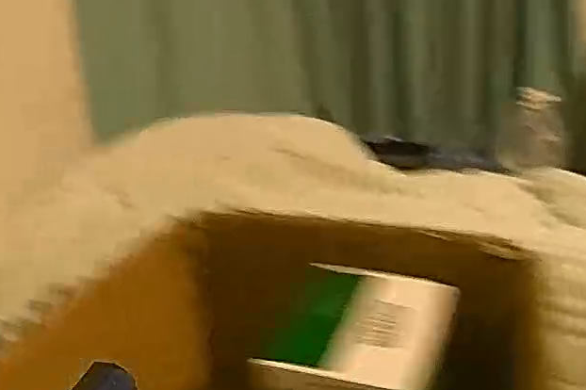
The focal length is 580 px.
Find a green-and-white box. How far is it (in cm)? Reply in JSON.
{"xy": [346, 381], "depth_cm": 26.2}
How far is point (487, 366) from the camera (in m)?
0.33
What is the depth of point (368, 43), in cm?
225.9
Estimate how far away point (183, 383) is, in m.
0.34
